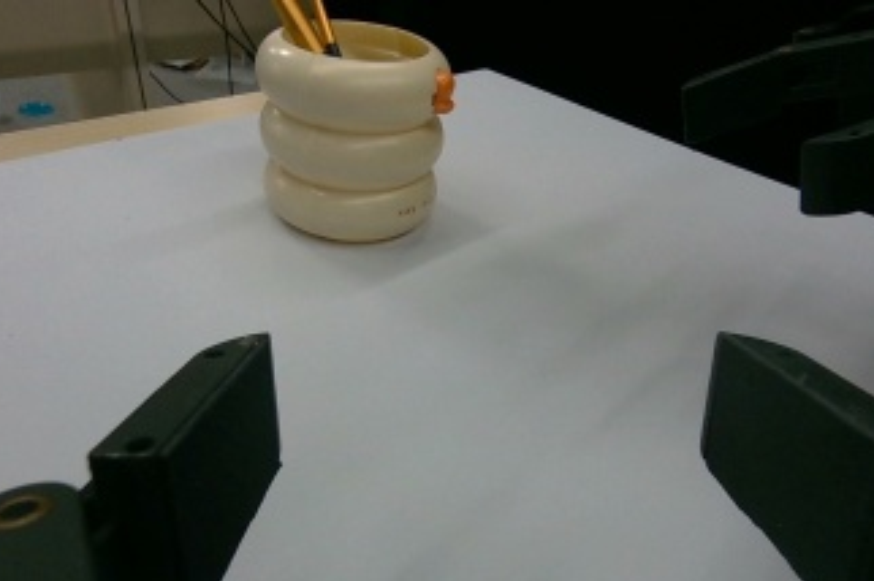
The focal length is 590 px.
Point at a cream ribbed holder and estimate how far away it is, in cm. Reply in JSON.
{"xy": [359, 101], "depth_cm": 28.0}
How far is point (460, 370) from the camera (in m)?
0.269
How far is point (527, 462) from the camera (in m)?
0.233
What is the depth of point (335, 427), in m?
0.233
